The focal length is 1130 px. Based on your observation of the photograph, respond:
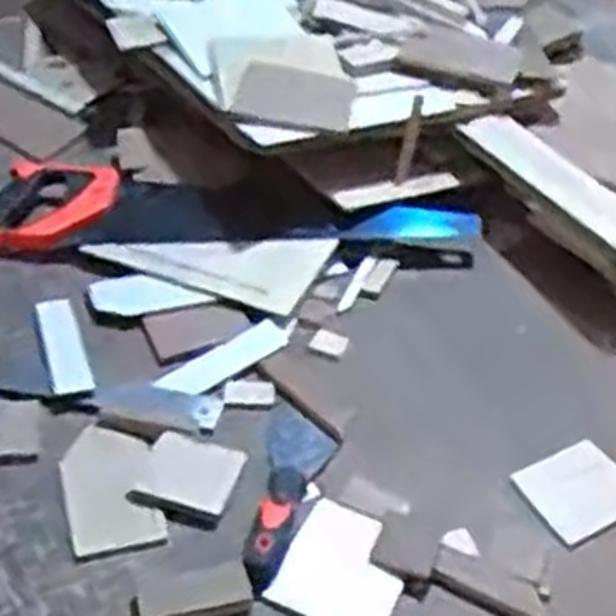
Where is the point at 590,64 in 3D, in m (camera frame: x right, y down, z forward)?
(0.351, -0.302, 1.409)

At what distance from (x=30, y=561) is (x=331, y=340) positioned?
351 millimetres

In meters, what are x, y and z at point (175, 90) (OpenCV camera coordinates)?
(-0.148, -0.243, 1.270)

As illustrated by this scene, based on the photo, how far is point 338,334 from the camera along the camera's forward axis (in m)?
1.083

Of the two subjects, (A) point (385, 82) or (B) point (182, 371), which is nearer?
(B) point (182, 371)

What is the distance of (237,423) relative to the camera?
1002mm

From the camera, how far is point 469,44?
1.298 m

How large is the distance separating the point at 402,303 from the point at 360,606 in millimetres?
376

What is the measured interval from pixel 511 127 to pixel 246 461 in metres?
0.473

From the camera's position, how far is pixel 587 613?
88.7 centimetres

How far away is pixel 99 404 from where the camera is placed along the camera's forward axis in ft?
3.280

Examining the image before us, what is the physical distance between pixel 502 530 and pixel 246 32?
24.49 inches

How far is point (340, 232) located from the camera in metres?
1.161

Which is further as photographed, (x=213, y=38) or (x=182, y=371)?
(x=213, y=38)

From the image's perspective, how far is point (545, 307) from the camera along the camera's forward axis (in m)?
1.177

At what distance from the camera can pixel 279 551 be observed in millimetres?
899

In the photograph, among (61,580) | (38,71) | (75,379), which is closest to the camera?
(61,580)

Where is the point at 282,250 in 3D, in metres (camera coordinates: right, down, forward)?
(-0.025, -0.059, 1.152)

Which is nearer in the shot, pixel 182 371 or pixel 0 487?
pixel 0 487

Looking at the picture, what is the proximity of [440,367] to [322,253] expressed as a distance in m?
0.166

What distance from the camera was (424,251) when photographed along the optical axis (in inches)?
46.83

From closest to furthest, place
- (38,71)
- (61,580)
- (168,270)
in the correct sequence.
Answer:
(61,580)
(168,270)
(38,71)

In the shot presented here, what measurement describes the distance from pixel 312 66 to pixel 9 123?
0.363 meters
